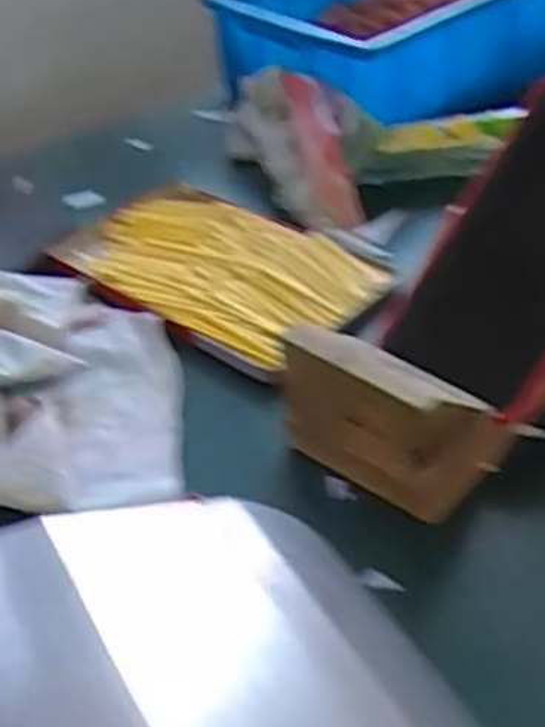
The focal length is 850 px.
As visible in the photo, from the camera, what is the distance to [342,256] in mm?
520

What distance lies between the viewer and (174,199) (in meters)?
0.586

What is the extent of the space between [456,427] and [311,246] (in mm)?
208

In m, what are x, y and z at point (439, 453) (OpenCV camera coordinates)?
(0.068, 0.037, 0.351)

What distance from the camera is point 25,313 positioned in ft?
1.548

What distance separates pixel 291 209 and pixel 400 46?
131mm

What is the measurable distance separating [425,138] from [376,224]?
74mm

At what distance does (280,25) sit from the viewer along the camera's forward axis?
25.19 inches

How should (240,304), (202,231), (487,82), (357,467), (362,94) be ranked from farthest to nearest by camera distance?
(487,82), (362,94), (202,231), (240,304), (357,467)

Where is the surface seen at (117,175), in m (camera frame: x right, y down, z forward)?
(-0.124, -0.150, 0.681)

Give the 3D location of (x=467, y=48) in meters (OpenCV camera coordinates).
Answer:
(0.139, -0.227, 0.625)

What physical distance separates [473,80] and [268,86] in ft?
0.507

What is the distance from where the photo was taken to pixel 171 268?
519 millimetres

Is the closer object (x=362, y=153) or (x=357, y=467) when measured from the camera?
(x=357, y=467)

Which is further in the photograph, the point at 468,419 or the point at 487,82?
the point at 487,82

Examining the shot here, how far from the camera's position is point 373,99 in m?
0.615

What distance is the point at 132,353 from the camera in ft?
1.543

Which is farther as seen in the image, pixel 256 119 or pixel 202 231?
pixel 256 119

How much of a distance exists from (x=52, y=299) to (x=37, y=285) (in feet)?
0.053

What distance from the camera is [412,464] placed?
35.0cm

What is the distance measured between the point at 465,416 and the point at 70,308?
0.248 m

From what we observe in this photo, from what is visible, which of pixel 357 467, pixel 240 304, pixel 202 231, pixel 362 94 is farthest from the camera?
pixel 362 94

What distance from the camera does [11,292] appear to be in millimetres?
483
